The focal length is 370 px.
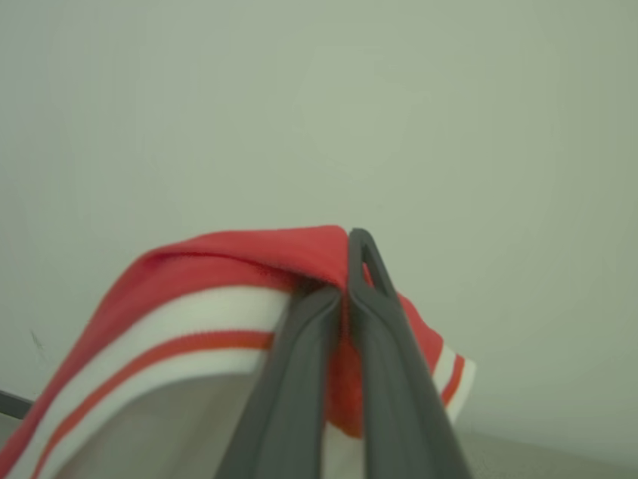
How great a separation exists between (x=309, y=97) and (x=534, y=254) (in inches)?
16.22

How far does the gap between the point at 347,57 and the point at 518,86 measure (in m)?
0.235

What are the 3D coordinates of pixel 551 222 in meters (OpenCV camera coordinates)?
(0.349, -0.026, 0.543)

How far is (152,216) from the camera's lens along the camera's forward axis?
59.0 centimetres

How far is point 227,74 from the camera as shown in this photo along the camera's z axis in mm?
513

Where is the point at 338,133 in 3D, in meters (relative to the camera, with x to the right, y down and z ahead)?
(0.030, -0.152, 0.529)

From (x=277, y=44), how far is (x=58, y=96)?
0.337 metres

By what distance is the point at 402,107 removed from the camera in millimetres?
509

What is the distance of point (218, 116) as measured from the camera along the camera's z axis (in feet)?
1.747

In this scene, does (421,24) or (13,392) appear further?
(13,392)

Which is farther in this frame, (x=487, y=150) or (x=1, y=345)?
(x=1, y=345)

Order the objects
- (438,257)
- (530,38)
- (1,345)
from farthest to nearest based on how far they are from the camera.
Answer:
(1,345)
(438,257)
(530,38)

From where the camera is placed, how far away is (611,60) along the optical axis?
0.465 m

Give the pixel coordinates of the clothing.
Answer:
(205, 284)

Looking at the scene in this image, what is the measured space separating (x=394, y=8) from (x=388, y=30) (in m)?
0.027

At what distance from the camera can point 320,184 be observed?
55.6cm

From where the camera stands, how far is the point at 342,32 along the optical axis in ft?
1.590

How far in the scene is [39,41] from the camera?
0.514 m
